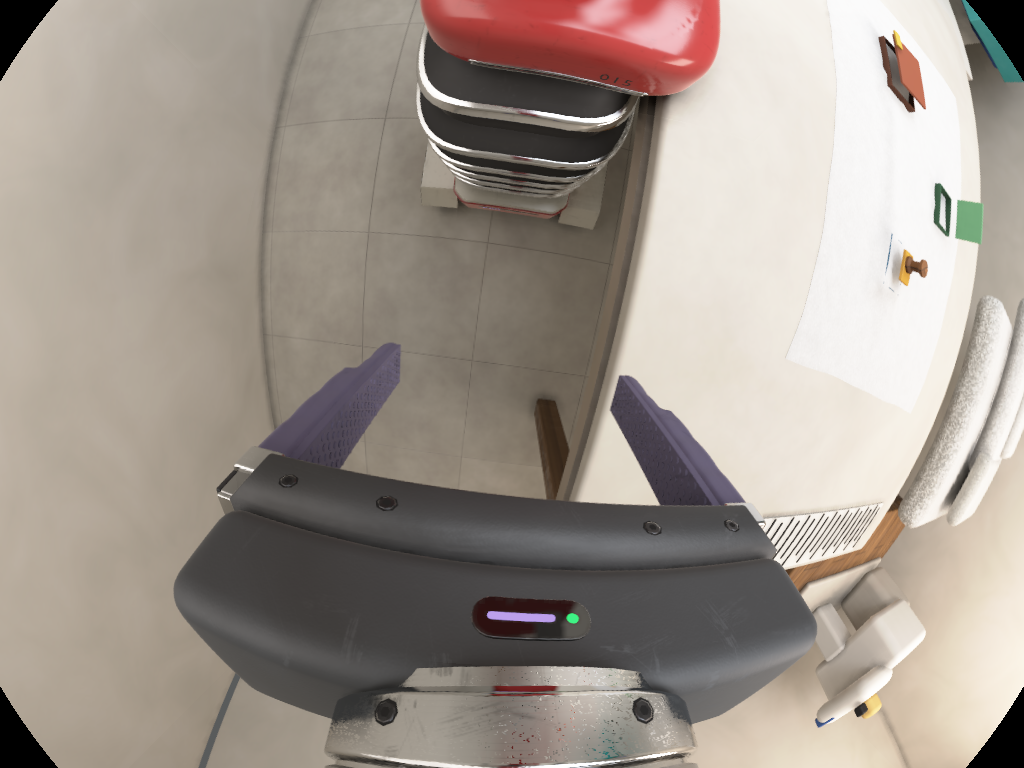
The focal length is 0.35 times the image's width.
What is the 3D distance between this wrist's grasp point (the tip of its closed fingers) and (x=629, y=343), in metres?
0.279

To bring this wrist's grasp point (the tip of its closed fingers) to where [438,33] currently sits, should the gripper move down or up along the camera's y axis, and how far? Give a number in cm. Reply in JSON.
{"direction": "up", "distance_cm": 36.1}

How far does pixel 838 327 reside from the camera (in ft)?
1.392

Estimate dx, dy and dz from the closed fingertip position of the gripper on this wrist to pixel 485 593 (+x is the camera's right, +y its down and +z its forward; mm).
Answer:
(-3, 38, -156)

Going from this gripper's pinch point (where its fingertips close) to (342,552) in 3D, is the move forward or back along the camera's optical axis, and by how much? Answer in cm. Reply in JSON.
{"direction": "back", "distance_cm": 15.5}

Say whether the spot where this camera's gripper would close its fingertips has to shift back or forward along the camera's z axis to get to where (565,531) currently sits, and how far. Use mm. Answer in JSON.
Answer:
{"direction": "back", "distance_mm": 139}

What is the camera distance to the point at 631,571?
2.40 inches

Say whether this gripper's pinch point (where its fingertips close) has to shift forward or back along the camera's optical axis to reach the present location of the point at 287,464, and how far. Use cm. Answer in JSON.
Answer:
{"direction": "back", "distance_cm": 13.6}

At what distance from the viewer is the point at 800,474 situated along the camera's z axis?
0.542m

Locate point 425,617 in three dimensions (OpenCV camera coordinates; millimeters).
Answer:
(-13, 36, 46)

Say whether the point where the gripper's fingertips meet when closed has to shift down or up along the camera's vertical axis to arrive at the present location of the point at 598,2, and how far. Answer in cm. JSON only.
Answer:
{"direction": "up", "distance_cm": 36.8}

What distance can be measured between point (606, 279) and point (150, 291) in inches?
53.68

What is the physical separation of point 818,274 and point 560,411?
996 millimetres

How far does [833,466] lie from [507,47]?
92.2 centimetres

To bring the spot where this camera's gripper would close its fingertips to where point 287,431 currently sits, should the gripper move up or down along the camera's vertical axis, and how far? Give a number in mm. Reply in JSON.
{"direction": "down", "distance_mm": 19}

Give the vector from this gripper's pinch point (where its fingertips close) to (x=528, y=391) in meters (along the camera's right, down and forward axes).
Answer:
(0.060, 0.030, 1.063)

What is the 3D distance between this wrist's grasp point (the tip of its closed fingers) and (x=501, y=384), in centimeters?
105.2

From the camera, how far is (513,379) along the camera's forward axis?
1.252 meters

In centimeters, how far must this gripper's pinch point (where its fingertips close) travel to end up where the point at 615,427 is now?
31.9

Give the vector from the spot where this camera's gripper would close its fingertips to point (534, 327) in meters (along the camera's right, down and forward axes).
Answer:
(0.077, -0.185, 0.973)
